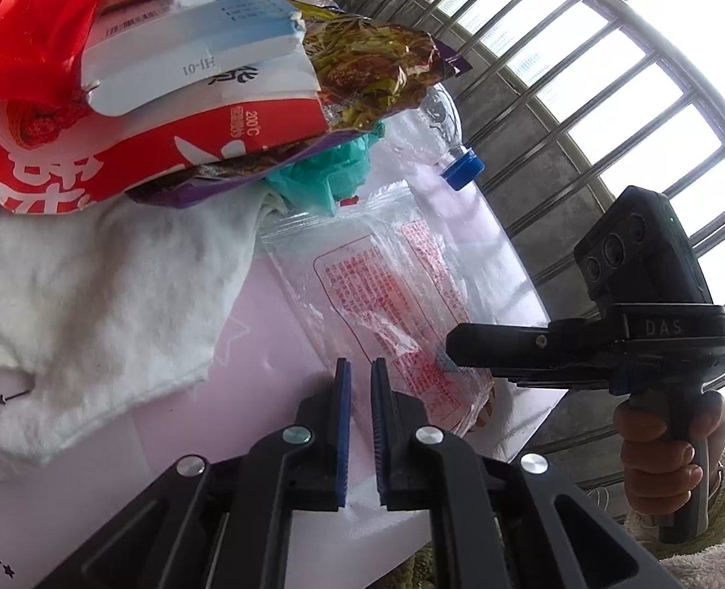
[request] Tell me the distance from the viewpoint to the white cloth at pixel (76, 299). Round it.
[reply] The white cloth at pixel (76, 299) is at a depth of 8 cm.
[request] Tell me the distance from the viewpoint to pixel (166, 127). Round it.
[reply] Pixel (166, 127) is at a depth of 8 cm.
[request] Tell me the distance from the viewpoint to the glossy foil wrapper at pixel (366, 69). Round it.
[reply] The glossy foil wrapper at pixel (366, 69) is at a depth of 12 cm.
